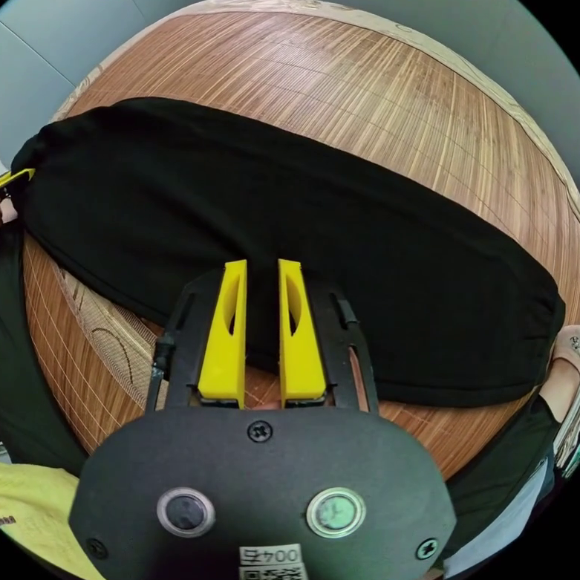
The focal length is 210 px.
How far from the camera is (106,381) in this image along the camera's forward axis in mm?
167

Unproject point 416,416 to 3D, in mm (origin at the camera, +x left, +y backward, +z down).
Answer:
(-135, -175, 132)

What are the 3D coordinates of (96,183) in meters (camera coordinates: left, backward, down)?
(0.252, -0.170, -0.138)

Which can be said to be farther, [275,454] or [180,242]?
[180,242]

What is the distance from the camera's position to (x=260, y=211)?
17.5 centimetres

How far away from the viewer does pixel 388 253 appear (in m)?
0.172

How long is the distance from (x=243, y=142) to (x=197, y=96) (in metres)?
0.145

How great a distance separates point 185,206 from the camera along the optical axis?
16.9 cm

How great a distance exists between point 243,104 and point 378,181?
189mm

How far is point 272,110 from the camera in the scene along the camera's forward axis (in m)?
0.186

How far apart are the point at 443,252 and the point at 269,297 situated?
172 millimetres

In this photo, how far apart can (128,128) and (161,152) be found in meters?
0.096

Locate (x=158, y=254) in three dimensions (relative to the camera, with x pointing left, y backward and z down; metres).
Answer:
(0.126, -0.171, -0.033)

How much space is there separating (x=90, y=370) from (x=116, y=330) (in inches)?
3.11

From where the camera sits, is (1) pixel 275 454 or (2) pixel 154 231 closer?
(1) pixel 275 454

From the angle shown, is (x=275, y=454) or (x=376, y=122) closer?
(x=275, y=454)

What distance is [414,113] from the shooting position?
0.183 meters

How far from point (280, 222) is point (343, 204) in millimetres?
59

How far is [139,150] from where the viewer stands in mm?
172

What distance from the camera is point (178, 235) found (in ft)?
0.560

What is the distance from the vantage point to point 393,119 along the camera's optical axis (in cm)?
18.3
